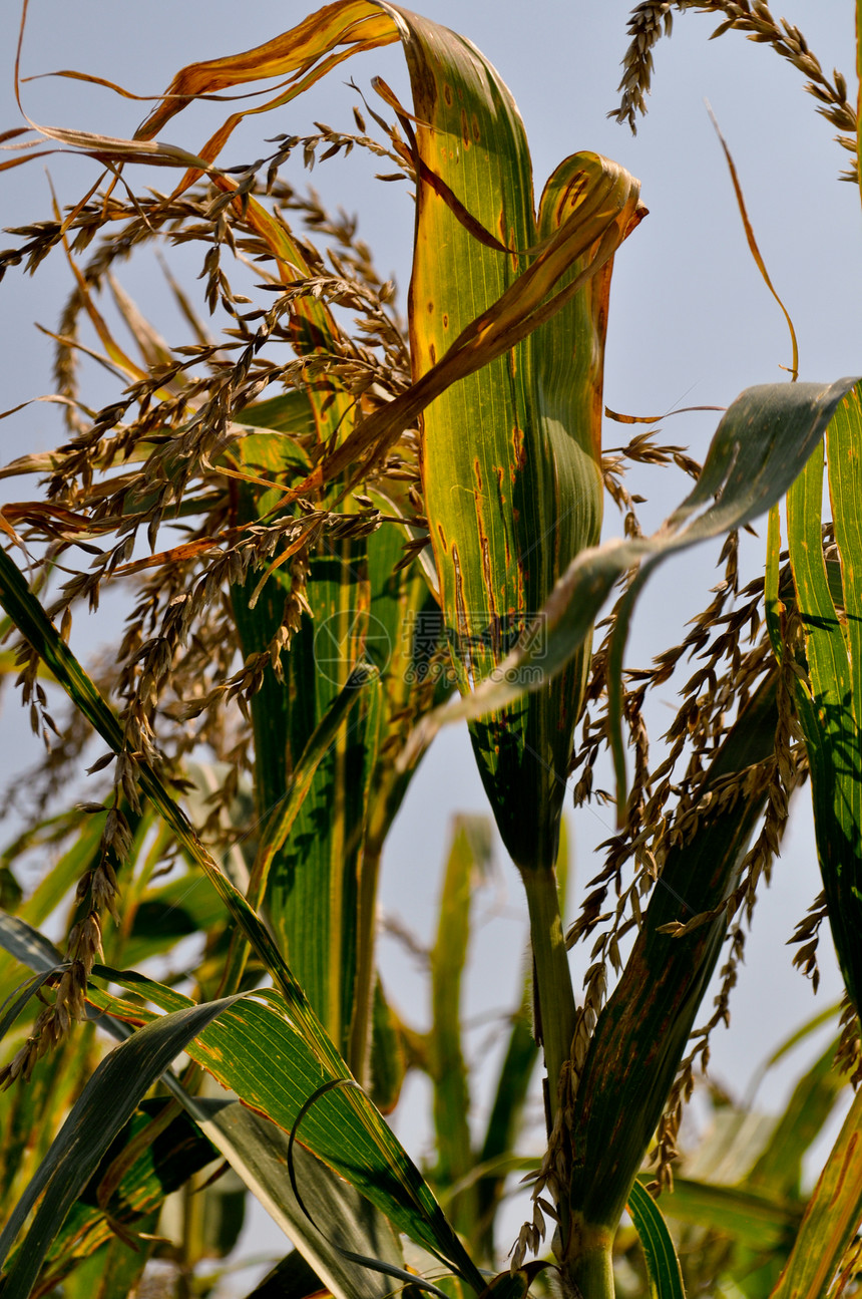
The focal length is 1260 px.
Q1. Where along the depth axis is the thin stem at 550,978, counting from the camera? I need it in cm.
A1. 58.3 cm

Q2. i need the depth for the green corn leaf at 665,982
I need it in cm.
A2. 57.3 cm

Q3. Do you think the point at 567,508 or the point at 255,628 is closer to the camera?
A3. The point at 567,508

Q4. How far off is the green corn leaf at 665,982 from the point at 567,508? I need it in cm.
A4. 22.0 cm

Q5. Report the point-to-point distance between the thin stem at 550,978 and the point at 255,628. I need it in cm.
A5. 27.8 cm

